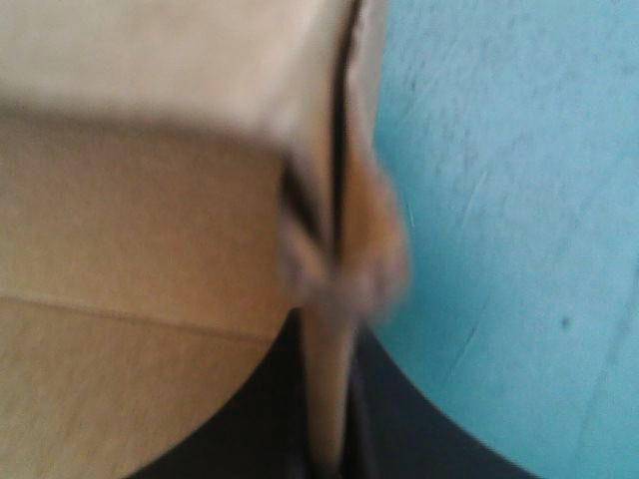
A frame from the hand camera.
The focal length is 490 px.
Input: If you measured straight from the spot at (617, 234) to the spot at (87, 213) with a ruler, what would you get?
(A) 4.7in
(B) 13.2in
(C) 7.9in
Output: C
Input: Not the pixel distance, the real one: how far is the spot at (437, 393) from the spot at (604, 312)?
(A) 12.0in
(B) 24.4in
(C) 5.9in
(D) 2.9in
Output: D
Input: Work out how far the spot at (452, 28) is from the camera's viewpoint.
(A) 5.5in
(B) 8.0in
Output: B
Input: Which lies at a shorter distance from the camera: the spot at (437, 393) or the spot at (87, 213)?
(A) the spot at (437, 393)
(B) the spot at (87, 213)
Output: B
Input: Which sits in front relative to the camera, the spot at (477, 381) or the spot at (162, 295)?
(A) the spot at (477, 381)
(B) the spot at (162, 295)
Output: B
